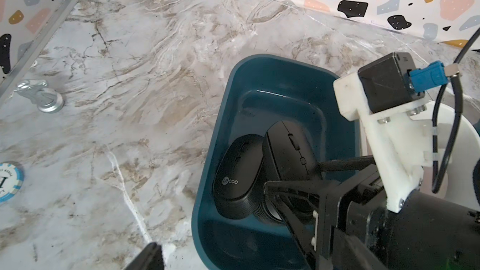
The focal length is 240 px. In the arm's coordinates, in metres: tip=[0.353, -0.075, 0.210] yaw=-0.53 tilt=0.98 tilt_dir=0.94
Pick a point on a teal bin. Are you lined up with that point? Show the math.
Teal bin: pixel (248, 251)
Spot straight below the gripper: (222, 256)
Offset right in the image ≈ 0.030 m
Offset up in the image ≈ 0.005 m
Image right, in the arm's axes = (cos(yaw), sin(yaw)) = (cos(-0.53), sin(-0.53)) = (0.863, -0.506)
Image up, in the arm's axes = (-sin(yaw), cos(yaw)) = (0.506, 0.863)
Move = offset right * image right + offset up * image up = 0.030 * (0.863, -0.506) + 0.005 * (0.506, 0.863) = (0.028, -0.011) m
New position = tip + move = (0.353, -0.075) + (0.028, -0.011) = (0.381, -0.086) m
Distance to move = sqrt(0.028^2 + (-0.011)^2) = 0.030 m
Lined up (within 0.02 m)? 0.030 >= 0.02, so no
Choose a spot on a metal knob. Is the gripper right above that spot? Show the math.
Metal knob: pixel (34, 89)
Spot straight below the gripper: (222, 256)
Offset right in the image ≈ -0.228 m
Offset up in the image ≈ 0.161 m
Image right, in the arm's axes = (cos(yaw), sin(yaw)) = (cos(-0.53), sin(-0.53)) = (0.863, -0.506)
Image up, in the arm's axes = (-sin(yaw), cos(yaw)) = (0.506, 0.863)
Move = offset right * image right + offset up * image up = -0.228 * (0.863, -0.506) + 0.161 * (0.506, 0.863) = (-0.115, 0.254) m
New position = tip + move = (0.353, -0.075) + (-0.115, 0.254) = (0.238, 0.179) m
Distance to move = sqrt((-0.115)^2 + 0.254^2) = 0.279 m
Lined up (within 0.02 m)? 0.279 >= 0.02, so no
